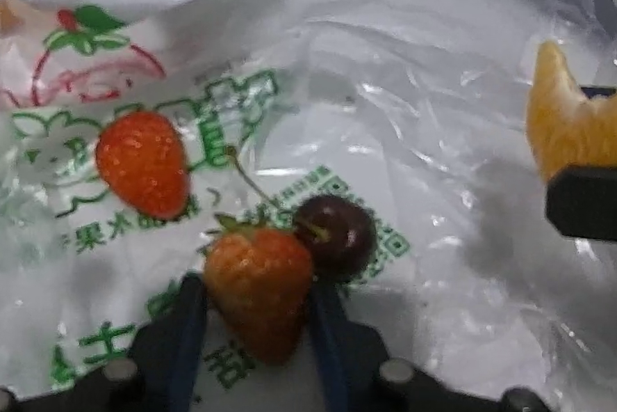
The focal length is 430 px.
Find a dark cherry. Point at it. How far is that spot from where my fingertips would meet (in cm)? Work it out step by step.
Where the fingertips would meet: at (253, 296), depth ≈ 13.1 cm
Dark cherry: at (338, 237), depth ≈ 12.3 cm
Ahead = object depth - fingertip depth = 12.3 - 13.1 = -0.8 cm
Right of the fingertips ≈ 2.5 cm
Down from the fingertips ≈ -2.0 cm
Straight-line distance = sqrt(ahead^2 + right^2 + down^2) = sqrt((-0.8)^2 + 2.5^2 + (-2.0)^2) = 3.3 cm
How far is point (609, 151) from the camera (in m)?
0.07
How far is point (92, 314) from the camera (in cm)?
13.0
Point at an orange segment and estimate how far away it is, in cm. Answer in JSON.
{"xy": [586, 123], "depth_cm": 7.9}
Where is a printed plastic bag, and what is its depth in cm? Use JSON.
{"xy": [133, 264], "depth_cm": 14.2}
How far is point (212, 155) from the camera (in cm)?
17.2
